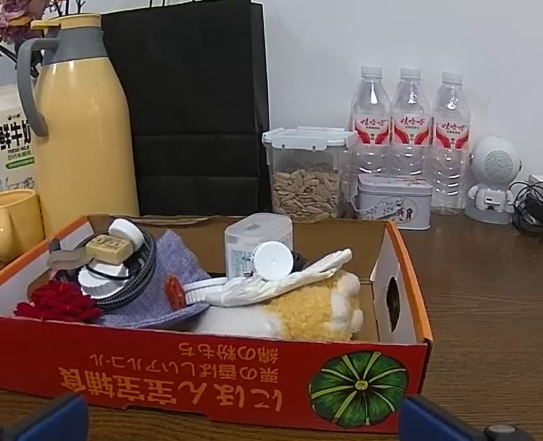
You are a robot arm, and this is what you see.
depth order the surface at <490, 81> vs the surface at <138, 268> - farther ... the surface at <490, 81>
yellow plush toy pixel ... <296, 313>
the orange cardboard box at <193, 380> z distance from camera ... 11 inches
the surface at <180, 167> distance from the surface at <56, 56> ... 10 inches
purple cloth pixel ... <161, 271>
